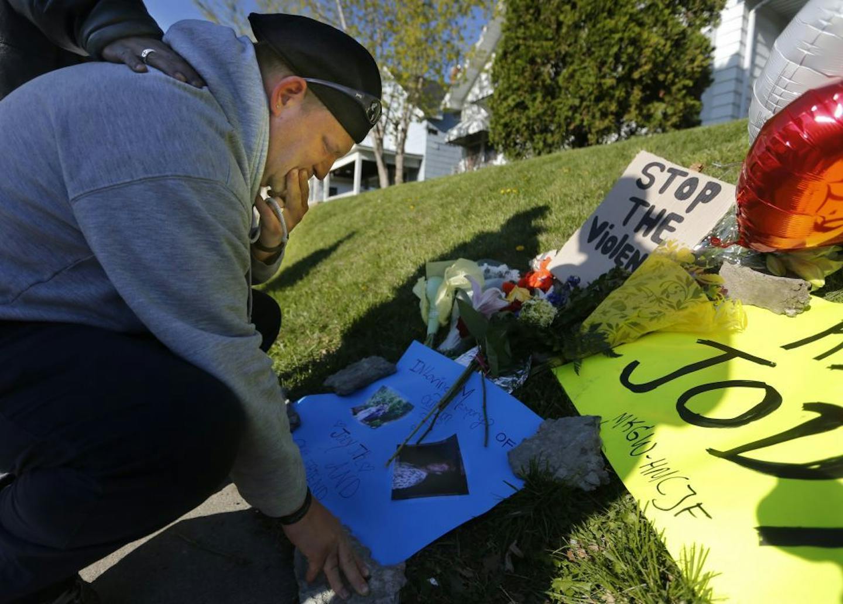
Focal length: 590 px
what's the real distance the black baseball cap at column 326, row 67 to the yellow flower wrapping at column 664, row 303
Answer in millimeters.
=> Roughly 955 mm
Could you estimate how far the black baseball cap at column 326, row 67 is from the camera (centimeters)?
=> Roughly 96.8 cm
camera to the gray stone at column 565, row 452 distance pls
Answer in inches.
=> Roughly 45.7 in
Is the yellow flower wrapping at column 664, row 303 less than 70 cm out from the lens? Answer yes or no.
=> No
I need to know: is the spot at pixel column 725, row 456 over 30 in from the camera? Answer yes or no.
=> Yes
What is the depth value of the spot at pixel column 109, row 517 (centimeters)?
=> Roughly 85.6 cm
